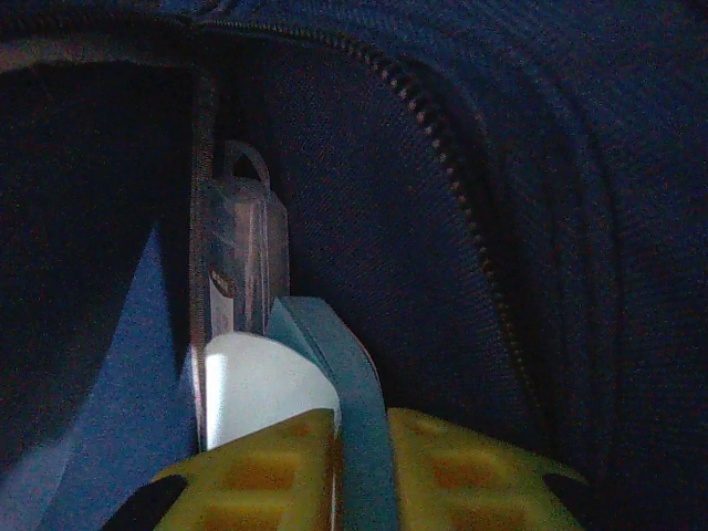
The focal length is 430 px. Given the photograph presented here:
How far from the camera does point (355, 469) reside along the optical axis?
0.252ft

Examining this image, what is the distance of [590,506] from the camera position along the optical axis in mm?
56

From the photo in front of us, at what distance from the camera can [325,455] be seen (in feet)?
0.23

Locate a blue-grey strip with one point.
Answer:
(344, 354)

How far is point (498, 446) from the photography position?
0.07 meters

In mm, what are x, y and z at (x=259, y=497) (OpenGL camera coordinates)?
(-13, -31, -59)

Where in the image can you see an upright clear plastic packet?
(238, 254)

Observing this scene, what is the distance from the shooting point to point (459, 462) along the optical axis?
0.233 ft

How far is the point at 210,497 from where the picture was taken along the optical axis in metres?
0.06

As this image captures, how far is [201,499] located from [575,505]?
50 mm

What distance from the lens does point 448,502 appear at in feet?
0.19

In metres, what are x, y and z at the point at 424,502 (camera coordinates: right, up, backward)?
(0.009, -0.031, -0.057)

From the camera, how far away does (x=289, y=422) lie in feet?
0.27
